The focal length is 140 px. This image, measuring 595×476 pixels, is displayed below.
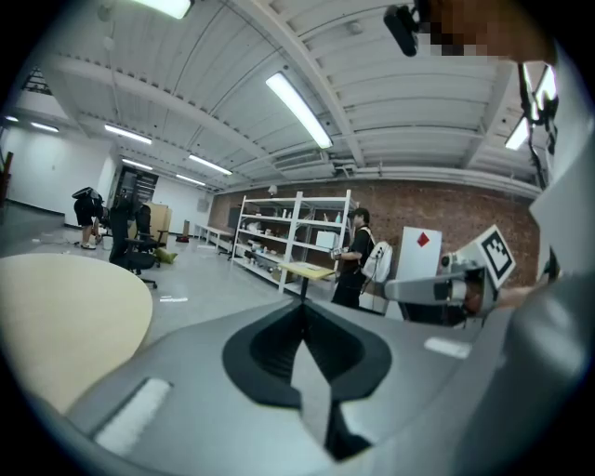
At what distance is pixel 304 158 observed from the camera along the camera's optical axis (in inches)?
96.94

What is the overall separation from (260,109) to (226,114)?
64.2 cm

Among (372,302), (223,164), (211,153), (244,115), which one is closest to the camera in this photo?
(244,115)

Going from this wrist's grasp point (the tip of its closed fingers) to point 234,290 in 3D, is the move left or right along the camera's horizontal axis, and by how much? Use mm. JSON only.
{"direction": "left", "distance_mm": 1070}

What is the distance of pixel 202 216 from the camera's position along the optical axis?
18.421 ft

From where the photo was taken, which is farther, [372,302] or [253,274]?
[253,274]

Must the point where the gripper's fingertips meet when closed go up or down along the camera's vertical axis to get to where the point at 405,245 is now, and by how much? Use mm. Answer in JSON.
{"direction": "down", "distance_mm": 114}

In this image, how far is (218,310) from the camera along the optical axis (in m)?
1.462

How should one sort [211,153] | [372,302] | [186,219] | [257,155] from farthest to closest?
[186,219] → [211,153] → [257,155] → [372,302]

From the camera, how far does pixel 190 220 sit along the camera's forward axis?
5.320 m

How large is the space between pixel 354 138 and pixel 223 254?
4741 mm

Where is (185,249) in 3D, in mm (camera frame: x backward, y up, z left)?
(-3630, -528, 3508)

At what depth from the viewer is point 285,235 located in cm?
297.2

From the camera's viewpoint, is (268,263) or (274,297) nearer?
(274,297)

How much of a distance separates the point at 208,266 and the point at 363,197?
3625 millimetres

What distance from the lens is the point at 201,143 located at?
2569mm

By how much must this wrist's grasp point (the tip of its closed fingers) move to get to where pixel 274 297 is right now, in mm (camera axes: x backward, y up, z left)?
(-2104, -1031, 417)

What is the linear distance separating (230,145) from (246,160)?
66.6cm

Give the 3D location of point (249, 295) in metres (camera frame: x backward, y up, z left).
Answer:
(-2.078, -1.009, 0.795)

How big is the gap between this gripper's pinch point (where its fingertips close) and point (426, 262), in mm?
1990

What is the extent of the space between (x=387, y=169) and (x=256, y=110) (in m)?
2.216

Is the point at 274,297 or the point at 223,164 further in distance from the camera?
the point at 223,164

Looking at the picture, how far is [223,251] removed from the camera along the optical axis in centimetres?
460.9

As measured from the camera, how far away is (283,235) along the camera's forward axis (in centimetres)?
302.5

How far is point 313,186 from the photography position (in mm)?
3156

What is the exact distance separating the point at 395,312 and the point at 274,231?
2.870m

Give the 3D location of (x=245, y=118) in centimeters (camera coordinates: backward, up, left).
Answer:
(-183.4, 186.3, 86.7)
